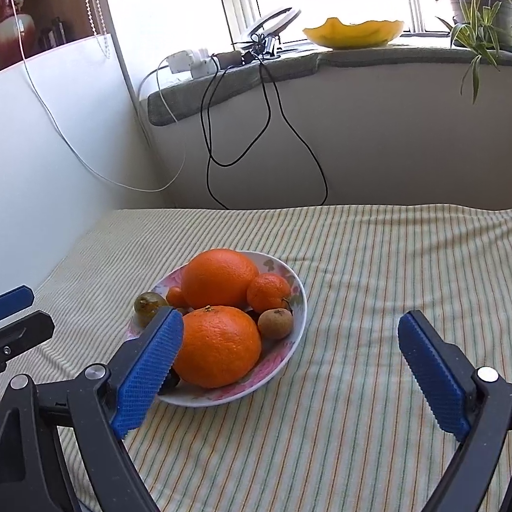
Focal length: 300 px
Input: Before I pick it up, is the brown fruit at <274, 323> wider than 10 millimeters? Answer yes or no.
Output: Yes.
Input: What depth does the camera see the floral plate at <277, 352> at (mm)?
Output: 218 millimeters.
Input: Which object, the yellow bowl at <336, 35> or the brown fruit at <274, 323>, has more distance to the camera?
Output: The yellow bowl.
